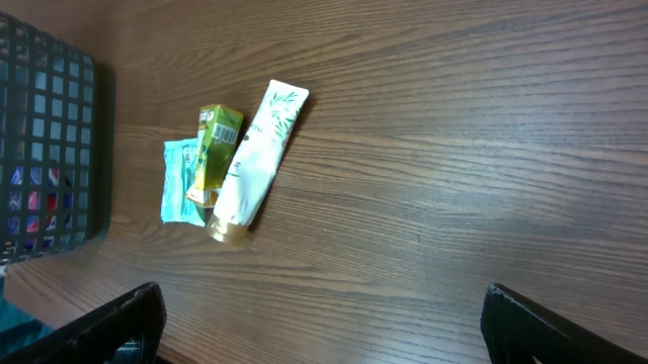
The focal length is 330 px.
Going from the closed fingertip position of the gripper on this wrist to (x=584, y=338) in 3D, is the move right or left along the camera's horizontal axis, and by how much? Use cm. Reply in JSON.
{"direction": "right", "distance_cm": 5.1}

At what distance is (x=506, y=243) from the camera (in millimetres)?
308

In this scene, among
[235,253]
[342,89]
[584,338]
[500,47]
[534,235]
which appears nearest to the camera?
[584,338]

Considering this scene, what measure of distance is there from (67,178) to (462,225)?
61.2 centimetres

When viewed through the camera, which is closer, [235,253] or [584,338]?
[584,338]

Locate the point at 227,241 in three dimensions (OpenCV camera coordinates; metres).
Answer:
(-0.117, 0.076, 0.412)

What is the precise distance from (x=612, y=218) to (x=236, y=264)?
1.361ft

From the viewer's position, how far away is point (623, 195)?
271mm

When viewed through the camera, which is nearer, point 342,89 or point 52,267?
point 342,89

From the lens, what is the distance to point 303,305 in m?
0.405

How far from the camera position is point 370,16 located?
15.14 inches

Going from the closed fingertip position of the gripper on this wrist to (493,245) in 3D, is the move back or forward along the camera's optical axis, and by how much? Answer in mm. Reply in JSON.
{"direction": "forward", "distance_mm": 219}

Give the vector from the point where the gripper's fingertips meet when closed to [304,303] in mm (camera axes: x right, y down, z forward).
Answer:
(-20, 117, 310)

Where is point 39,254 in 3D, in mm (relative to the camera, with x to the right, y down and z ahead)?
(-454, 119, 525)

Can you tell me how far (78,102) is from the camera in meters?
0.550

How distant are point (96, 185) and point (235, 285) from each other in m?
0.352

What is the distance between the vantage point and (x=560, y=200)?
291mm

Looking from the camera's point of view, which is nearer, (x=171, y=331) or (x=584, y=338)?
(x=584, y=338)

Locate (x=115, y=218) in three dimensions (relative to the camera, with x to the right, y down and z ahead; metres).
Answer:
(-0.371, 0.070, 0.591)

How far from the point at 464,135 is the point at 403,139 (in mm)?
61

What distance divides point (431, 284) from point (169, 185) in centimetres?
37.8

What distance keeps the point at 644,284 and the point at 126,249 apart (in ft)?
2.229

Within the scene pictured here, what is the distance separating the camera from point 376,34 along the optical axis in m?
0.380

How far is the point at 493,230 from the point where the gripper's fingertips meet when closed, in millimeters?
276

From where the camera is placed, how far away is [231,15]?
487 millimetres

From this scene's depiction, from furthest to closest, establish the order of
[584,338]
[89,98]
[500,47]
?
[89,98]
[500,47]
[584,338]

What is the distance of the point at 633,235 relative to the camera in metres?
0.267
